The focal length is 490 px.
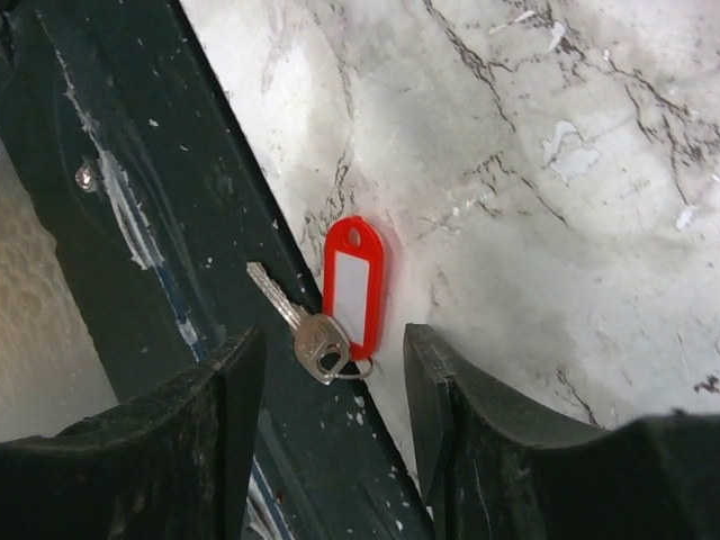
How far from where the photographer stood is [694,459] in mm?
32

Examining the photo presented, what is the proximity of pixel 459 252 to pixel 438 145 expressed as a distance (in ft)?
0.103

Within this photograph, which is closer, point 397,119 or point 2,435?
point 397,119

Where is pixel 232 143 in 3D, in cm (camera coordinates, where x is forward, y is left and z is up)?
(17.7, 4.6, 4.6)

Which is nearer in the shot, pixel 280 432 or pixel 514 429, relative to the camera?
pixel 514 429

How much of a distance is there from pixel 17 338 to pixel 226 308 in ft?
0.503

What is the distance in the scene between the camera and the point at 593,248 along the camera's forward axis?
0.126 meters

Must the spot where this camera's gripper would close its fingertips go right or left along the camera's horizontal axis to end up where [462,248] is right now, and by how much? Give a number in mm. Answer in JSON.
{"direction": "right", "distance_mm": 37}

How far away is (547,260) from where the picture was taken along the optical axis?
13.1cm

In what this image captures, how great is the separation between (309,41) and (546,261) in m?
0.099

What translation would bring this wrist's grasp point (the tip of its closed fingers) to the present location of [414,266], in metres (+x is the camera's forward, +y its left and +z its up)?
(0.001, -0.024, 0.021)

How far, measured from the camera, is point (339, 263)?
156 millimetres

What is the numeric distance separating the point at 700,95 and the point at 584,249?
43 millimetres

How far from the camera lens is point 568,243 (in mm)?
128

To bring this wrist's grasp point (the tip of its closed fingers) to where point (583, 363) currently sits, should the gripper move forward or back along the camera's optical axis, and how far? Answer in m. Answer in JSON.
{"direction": "back", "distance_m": 0.018}

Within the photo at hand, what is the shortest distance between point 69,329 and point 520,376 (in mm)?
211

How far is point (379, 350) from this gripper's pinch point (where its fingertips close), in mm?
19

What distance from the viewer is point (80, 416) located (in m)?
0.244

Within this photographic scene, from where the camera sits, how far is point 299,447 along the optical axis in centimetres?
18.2

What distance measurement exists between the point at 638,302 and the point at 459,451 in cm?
7.1

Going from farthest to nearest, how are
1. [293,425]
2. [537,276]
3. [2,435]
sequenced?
[2,435], [293,425], [537,276]

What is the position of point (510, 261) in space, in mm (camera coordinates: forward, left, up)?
(136, -42, 2)

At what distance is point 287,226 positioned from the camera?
0.172 meters

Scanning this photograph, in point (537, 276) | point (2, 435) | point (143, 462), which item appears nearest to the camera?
point (143, 462)

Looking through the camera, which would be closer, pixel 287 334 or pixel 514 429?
pixel 514 429

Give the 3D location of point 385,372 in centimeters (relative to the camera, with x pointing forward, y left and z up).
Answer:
(16.0, -0.8, -3.4)

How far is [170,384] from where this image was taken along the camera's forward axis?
97 mm
